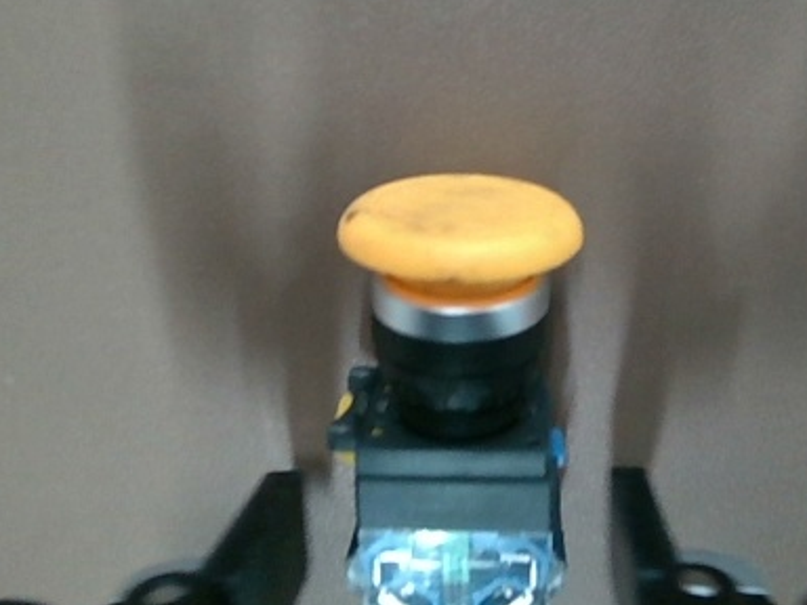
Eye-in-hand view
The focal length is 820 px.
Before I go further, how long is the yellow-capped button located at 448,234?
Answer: 4 cm
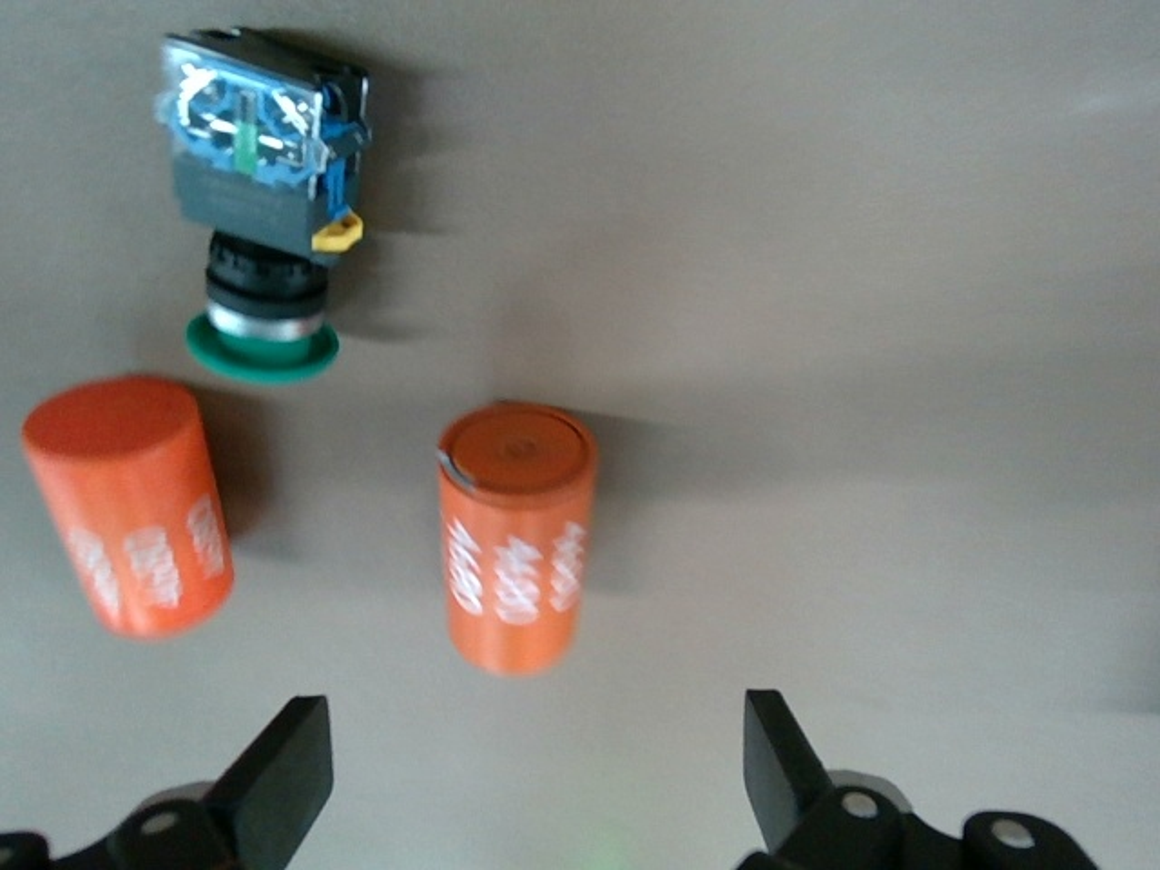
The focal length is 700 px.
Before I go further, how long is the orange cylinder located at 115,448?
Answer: 9 cm
